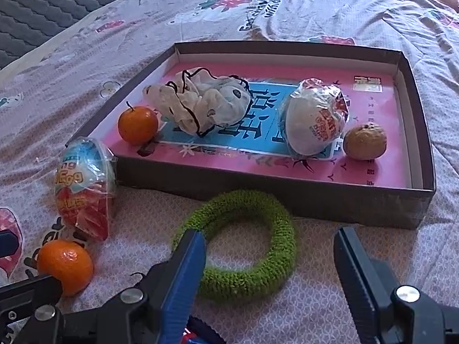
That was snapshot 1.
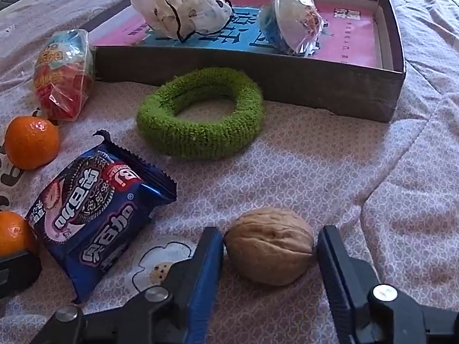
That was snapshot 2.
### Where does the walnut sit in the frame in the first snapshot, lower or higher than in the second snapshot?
higher

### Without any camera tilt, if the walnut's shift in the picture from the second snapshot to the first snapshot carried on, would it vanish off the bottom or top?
top

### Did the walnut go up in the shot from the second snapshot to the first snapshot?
yes

